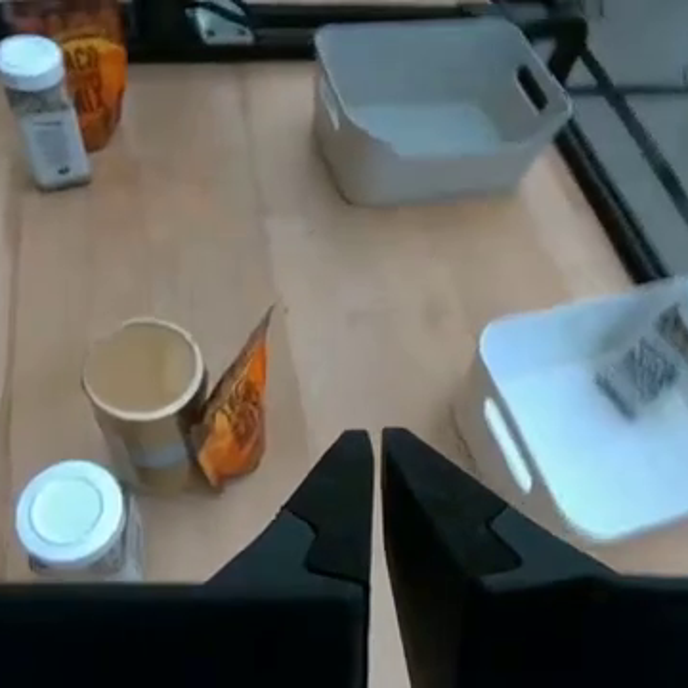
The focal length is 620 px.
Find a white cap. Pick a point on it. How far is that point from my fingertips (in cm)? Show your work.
Where the fingertips would meet: pixel (371, 453), depth ≈ 10.9 cm
White cap: pixel (71, 499), depth ≈ 26.8 cm
Ahead = object depth − fingertip depth = 26.8 − 10.9 = 15.9 cm
Right of the fingertips ≈ -11.5 cm
Down from the fingertips ≈ 4.7 cm
Distance = √(ahead² + right² + down²) = √(15.9² + (-11.5)² + 4.7²) = 20.2 cm
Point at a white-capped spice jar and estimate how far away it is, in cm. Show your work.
Location: (29, 64)
Opposite edges: (17, 119), (71, 101)
Size in the image = √((71 − 17)² + (119 − 101)²) = 57 px
True size ≈ 4.0 cm
Distance from the camera = focal length × true size / size in the image = 620 × 4.0 / 57 = 43.5 cm
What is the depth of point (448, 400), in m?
0.439
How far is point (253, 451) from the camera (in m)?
0.378
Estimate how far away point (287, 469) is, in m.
0.398
